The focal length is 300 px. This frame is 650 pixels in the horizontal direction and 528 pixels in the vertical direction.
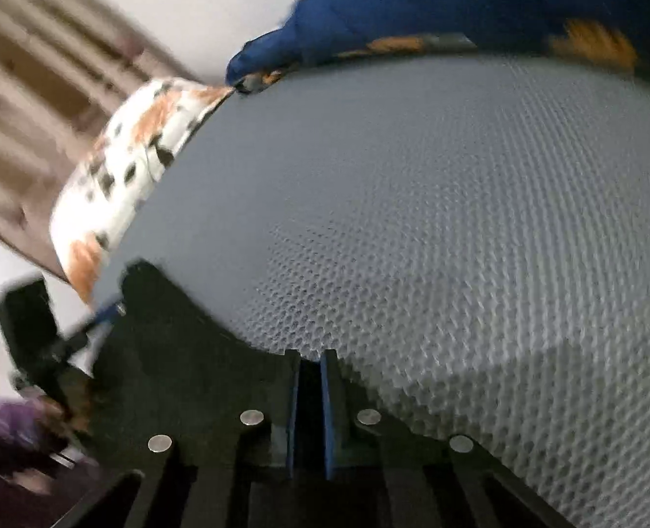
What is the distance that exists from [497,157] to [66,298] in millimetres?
1456

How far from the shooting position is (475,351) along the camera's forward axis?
0.334 ft

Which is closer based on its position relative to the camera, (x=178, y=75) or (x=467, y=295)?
(x=467, y=295)

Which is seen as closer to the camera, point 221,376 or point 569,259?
point 569,259

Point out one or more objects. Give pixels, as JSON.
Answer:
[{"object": "curtain", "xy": [11, 86]}]

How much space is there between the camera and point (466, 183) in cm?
14.0

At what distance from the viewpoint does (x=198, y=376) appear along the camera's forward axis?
151 mm

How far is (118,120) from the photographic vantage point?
0.649 m

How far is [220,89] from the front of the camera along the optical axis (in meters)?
0.610

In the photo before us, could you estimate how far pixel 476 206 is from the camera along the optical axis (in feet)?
0.429

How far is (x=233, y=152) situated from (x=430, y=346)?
13.37 inches

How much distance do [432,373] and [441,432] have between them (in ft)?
0.078

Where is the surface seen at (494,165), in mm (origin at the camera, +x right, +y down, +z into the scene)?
(89, -52, 134)

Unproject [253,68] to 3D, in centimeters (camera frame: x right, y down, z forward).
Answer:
(-11.6, -33.5, 42.4)

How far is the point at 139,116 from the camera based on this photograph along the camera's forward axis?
0.617 m

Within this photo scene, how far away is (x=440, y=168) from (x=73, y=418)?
1.338 ft

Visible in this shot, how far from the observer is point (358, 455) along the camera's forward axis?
0.062 m

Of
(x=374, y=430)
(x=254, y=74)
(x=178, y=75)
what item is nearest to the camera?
(x=374, y=430)
